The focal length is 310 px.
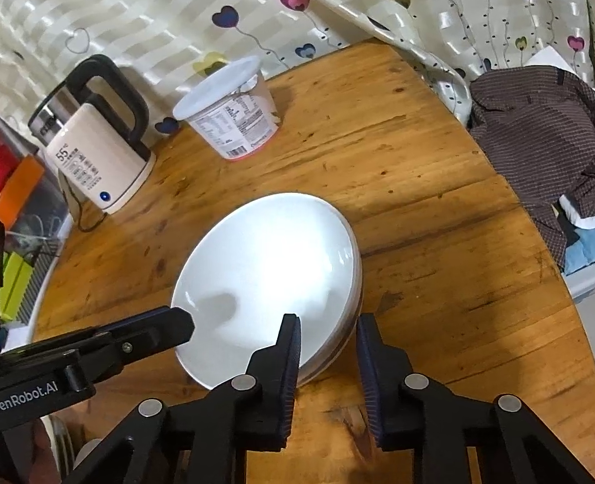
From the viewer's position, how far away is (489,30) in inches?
16.85

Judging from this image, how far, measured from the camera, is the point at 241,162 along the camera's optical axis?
0.346 m

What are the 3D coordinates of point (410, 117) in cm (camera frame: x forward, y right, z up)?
(26.0, 10.5, 11.8)

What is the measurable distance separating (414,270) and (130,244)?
35.5 centimetres

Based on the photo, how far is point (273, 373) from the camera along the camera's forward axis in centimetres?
8.5

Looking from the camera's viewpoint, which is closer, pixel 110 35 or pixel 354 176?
pixel 354 176

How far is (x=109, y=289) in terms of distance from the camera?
340 millimetres

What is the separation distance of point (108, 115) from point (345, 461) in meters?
0.542

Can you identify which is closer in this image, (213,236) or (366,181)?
(213,236)

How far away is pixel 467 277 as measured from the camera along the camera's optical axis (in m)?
0.157

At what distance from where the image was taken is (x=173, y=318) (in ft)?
0.470

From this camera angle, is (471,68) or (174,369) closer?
(174,369)

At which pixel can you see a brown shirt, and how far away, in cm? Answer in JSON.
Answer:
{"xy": [565, 143], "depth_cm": 32.9}

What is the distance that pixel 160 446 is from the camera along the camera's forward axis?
0.057 m

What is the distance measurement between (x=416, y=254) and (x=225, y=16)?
517 mm

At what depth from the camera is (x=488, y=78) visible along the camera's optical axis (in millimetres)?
433

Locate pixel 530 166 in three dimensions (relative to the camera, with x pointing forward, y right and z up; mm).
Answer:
(395, 385, 128)

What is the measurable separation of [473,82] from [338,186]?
44.4cm
